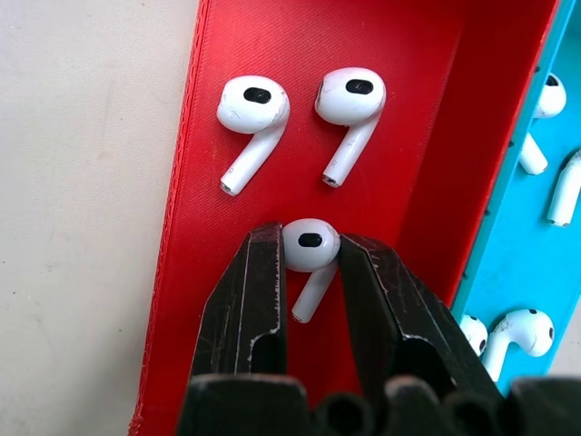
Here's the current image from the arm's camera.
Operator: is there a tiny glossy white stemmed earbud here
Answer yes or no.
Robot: yes
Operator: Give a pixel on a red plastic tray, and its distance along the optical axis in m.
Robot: (227, 54), 0.092 m
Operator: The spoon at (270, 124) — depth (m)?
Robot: not in the image
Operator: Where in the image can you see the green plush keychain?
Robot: not found
